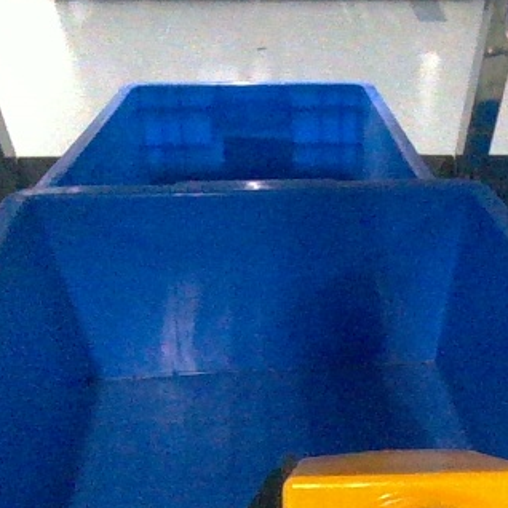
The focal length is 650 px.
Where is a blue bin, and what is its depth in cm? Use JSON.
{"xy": [160, 134], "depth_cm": 87.7}
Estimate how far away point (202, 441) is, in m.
0.508
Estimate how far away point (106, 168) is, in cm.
69.6
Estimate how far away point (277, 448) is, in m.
0.503
